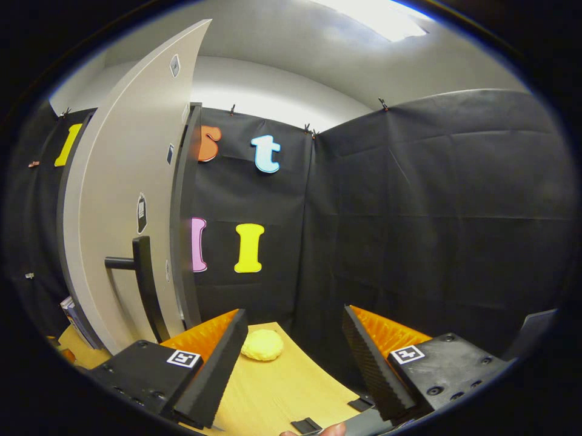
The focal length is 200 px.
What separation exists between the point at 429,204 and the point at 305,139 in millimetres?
815

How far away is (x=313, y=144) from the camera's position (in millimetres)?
1057

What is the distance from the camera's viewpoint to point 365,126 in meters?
0.735

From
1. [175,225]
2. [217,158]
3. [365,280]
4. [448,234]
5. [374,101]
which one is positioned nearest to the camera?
[175,225]

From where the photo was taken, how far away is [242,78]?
0.944 metres

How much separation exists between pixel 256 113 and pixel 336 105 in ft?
2.387

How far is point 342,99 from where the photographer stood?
133.1 cm

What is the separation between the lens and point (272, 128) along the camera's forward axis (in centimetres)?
96.3

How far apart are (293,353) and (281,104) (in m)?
1.467

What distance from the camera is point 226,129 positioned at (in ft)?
2.743

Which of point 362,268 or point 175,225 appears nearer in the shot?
point 175,225

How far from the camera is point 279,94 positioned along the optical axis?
104.8 cm

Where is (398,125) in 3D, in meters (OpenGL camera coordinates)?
(0.415, 0.414, -0.591)

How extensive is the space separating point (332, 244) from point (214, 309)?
68.2cm

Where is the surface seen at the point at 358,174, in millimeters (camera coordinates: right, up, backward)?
(285, 212, -764)

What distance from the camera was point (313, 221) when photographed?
38.50 inches

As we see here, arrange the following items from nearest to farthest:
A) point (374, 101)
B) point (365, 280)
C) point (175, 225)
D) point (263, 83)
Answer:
point (175, 225)
point (365, 280)
point (263, 83)
point (374, 101)

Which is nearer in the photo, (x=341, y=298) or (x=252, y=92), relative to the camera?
(x=341, y=298)

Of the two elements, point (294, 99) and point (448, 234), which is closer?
point (448, 234)

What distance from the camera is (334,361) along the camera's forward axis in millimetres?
706

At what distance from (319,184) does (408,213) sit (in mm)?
505

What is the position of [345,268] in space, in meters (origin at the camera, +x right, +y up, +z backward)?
(0.230, -0.242, -0.772)

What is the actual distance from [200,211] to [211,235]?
135mm
